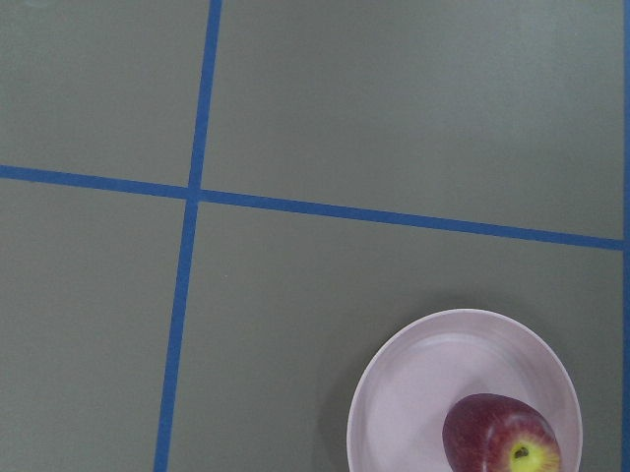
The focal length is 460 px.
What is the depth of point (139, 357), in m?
0.365
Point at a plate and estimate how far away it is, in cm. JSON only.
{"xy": [454, 354], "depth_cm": 37.6}
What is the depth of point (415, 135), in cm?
40.6
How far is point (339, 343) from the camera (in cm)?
37.9
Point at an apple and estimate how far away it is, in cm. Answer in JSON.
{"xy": [493, 433], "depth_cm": 32.6}
